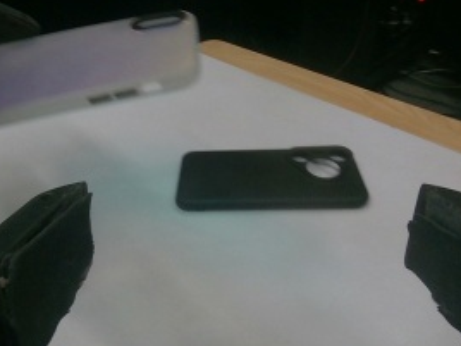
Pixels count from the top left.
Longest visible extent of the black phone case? Looks like 15.9cm.
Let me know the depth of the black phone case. 33.2cm.
